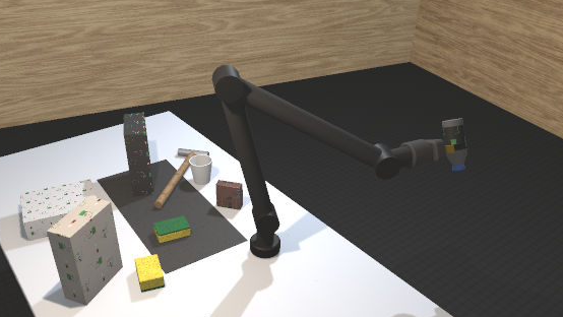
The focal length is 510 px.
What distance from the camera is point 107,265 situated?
1243 millimetres

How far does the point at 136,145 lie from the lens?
1513 millimetres

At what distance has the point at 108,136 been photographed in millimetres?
1939

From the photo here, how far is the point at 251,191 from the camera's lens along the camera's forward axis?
126.7 cm

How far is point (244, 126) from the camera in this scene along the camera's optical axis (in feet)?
3.840

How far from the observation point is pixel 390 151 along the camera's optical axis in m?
1.236

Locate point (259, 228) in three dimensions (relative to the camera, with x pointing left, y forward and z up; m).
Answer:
(0.056, 1.309, -0.179)

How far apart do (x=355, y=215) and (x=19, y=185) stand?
5.798 feet

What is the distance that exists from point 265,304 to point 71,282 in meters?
0.460

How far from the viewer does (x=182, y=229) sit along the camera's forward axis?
1.410m

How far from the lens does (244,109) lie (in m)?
1.160

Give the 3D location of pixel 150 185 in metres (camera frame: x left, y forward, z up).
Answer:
(0.410, 1.590, -0.085)

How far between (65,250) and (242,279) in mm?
431

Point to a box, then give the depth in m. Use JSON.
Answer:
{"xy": [52, 205], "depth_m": 1.431}

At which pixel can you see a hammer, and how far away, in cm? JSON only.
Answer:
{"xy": [178, 175], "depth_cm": 166.5}
